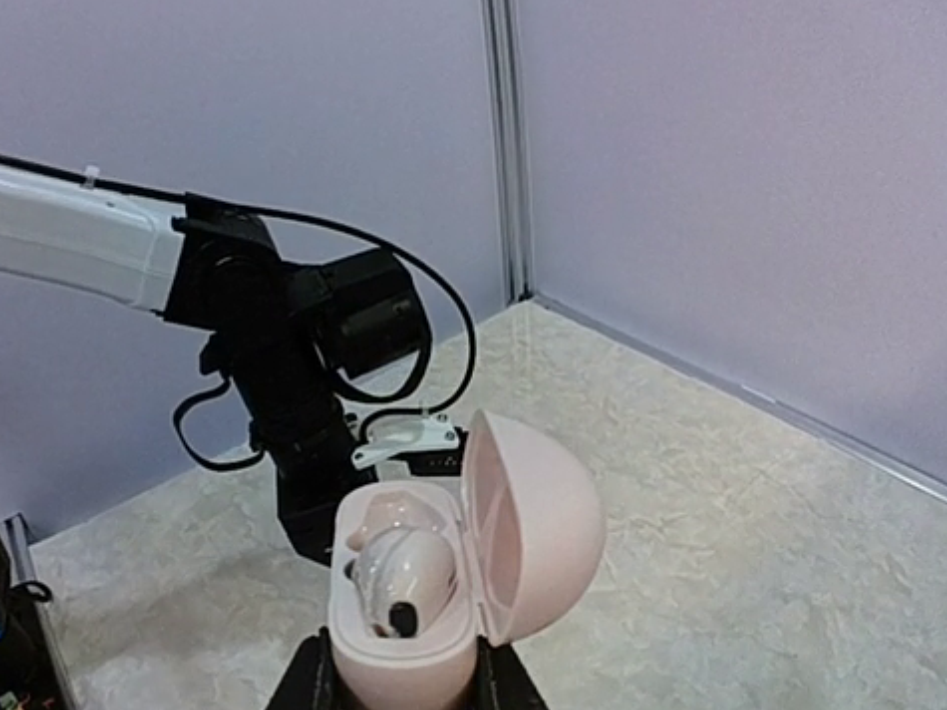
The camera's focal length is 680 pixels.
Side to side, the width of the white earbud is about 1.3 cm.
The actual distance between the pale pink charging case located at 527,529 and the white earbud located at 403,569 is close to 1.7 cm.
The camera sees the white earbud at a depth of 8.3 cm.
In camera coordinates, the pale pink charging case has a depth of 8.0 cm.
